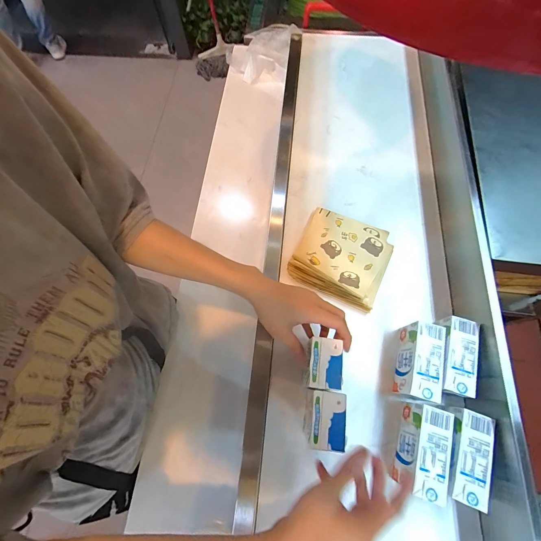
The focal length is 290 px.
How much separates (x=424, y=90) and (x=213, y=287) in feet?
2.168

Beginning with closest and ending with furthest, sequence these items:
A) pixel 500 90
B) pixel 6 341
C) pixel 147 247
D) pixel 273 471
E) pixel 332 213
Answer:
pixel 6 341 < pixel 147 247 < pixel 273 471 < pixel 332 213 < pixel 500 90

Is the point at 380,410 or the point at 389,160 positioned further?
the point at 389,160

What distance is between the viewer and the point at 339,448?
1.095ft

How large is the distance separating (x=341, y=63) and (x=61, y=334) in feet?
2.628

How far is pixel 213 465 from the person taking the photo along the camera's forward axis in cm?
51.5

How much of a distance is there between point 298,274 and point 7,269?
0.380 m

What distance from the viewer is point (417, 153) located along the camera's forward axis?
603mm

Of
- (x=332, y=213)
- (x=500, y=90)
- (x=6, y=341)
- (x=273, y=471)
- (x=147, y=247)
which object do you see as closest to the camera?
(x=6, y=341)

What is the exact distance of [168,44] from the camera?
6.824 ft

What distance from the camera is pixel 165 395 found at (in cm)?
57.1

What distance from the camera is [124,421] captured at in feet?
1.455

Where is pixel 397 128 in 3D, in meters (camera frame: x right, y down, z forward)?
(0.281, -0.314, 0.630)

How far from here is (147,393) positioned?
1.575ft

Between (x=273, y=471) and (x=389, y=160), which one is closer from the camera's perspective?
(x=273, y=471)

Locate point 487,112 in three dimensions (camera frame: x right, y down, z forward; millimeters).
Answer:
(452, -328, 593)

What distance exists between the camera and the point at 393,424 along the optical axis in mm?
453

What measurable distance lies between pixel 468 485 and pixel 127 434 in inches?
19.01

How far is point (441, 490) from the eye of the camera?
1.145 ft

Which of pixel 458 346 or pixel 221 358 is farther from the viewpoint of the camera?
pixel 221 358

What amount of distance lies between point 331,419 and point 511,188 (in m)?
0.524

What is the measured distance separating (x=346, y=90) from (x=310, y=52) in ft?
0.574

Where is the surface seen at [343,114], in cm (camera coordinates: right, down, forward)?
(16.9, -36.4, 66.5)
